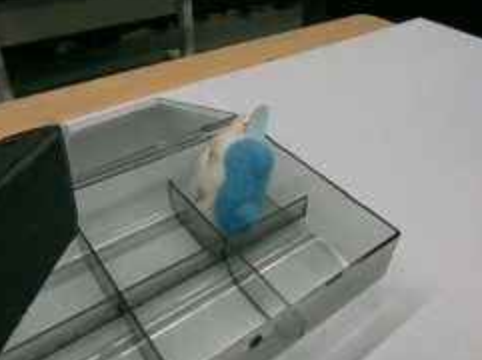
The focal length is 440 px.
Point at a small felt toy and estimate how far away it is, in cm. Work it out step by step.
Location: (235, 165)
Endpoints: (197, 170), (271, 170)
Apparent size = 271 - 197 = 74 px
True size ~ 4.4 cm
Distance from the camera = focal length * true size / apparent size = 440 * 4.4 / 74 = 26.2 cm
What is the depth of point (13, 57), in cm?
190.4
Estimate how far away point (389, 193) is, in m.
0.31
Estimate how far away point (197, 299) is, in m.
0.22
